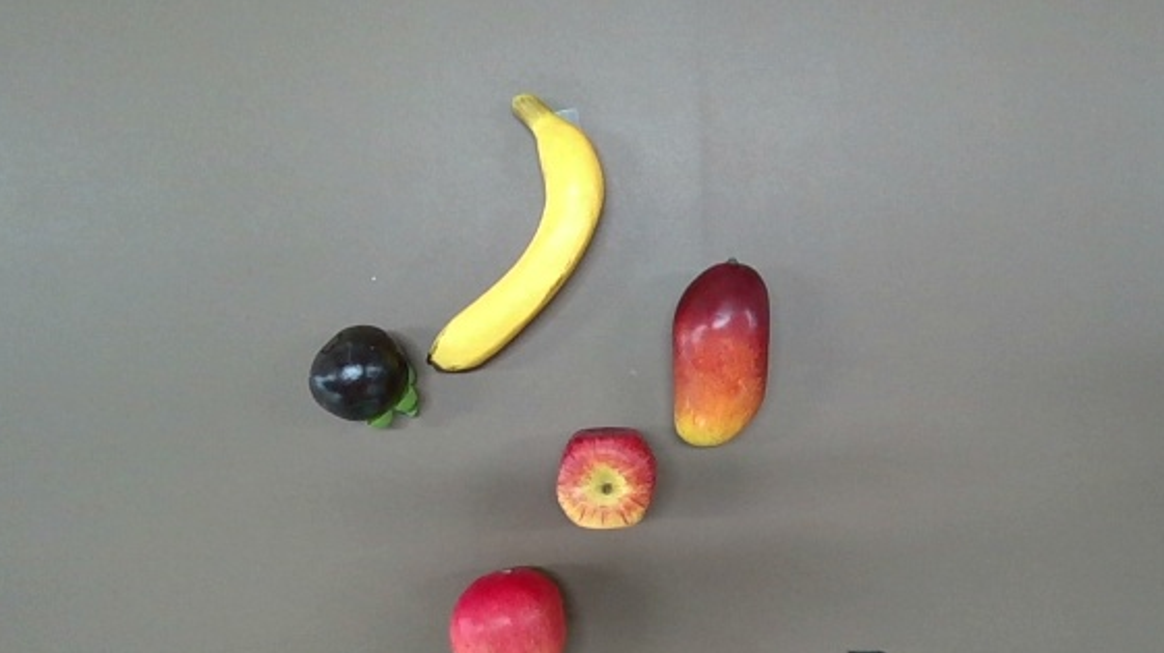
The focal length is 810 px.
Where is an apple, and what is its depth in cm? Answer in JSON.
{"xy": [608, 465], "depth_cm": 50.6}
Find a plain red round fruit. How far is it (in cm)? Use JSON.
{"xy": [507, 620], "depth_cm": 51.4}
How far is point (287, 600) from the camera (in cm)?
57.4
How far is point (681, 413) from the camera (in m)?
0.523
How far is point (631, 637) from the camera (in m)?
0.579
